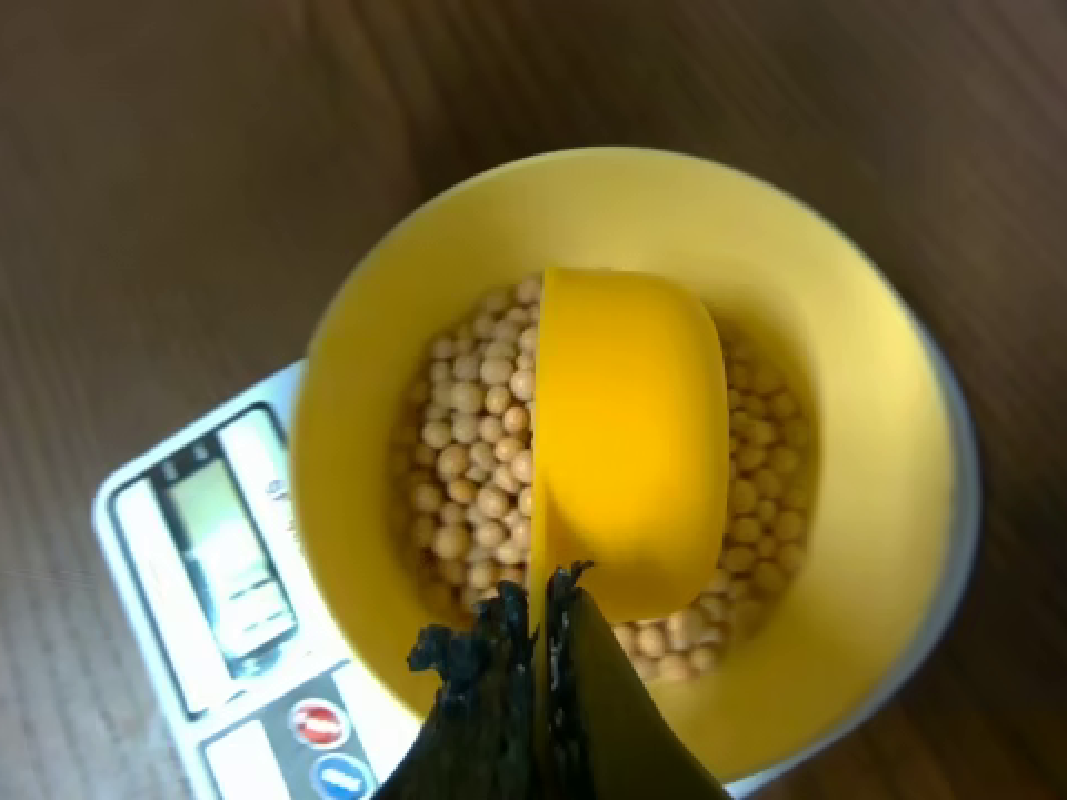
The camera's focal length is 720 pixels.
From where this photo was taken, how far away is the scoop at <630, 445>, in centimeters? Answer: approximately 11cm
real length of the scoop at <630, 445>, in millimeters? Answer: approximately 57mm
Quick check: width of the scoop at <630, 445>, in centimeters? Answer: approximately 3cm
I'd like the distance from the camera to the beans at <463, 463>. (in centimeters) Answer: approximately 16cm
